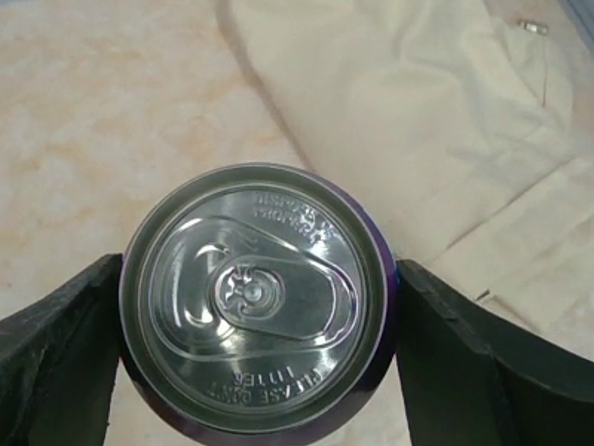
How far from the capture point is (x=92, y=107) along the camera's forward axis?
429 millimetres

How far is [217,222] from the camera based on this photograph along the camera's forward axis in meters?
0.121

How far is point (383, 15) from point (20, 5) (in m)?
0.298

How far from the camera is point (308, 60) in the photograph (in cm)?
40.6

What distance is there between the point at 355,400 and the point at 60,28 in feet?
1.431

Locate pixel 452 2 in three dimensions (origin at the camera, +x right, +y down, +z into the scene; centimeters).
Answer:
(11.2, -15.9, 41.4)

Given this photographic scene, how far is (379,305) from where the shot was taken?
119 mm

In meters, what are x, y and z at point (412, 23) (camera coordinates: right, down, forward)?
(0.080, -0.138, 0.399)

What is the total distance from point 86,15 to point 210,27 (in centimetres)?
10.2

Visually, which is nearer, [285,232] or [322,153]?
[285,232]

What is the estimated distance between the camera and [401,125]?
0.382 meters

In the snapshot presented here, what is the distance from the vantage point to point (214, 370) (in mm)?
116

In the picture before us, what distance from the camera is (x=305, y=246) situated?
12.0 cm

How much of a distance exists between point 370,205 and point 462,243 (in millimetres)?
61

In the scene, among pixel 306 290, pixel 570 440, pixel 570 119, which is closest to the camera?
pixel 570 440

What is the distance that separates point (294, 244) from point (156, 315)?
31 millimetres

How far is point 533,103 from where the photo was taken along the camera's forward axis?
428 millimetres

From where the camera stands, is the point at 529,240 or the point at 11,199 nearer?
the point at 529,240

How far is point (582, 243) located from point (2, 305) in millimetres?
372

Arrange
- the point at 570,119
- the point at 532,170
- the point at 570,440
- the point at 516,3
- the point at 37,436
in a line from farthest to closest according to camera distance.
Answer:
1. the point at 516,3
2. the point at 570,119
3. the point at 532,170
4. the point at 37,436
5. the point at 570,440

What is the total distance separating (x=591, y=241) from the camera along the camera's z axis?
14.52 inches

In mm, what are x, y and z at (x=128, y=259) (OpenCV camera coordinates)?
(-35, 8, 121)

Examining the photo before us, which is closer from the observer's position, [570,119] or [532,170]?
[532,170]
